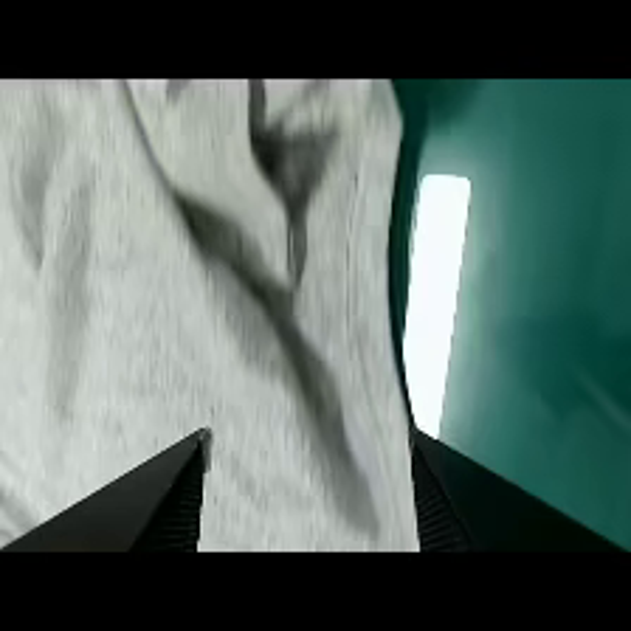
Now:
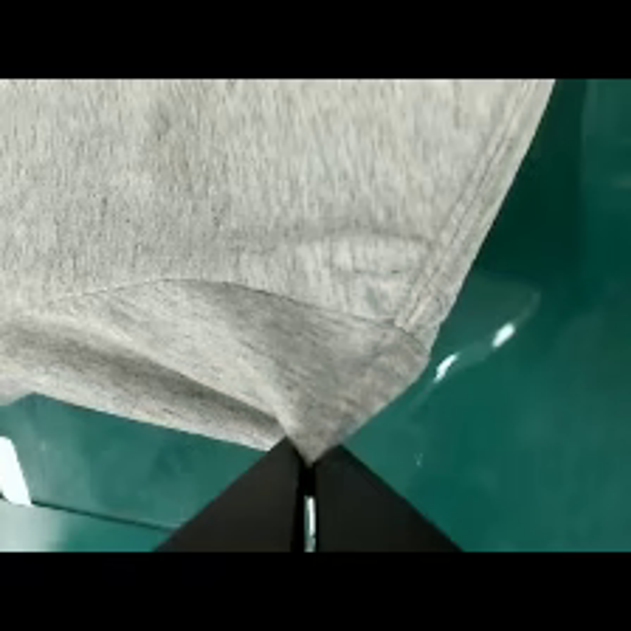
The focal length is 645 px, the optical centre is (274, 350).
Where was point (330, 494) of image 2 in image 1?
on the gripper
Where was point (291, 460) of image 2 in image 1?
on the gripper
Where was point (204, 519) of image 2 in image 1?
on the gripper
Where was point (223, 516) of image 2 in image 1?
on the gripper
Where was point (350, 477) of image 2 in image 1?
on the gripper
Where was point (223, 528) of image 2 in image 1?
on the gripper
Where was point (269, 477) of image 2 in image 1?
on the gripper
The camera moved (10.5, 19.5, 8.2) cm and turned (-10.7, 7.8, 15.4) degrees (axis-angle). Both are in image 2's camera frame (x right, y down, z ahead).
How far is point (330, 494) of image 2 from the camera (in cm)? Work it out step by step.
Match in image 1: it moves with the camera, so can't triangulate
Depth ≈ 12.8 cm
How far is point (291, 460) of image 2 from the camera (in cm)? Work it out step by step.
Match in image 1: it moves with the camera, so can't triangulate
Depth ≈ 14.3 cm
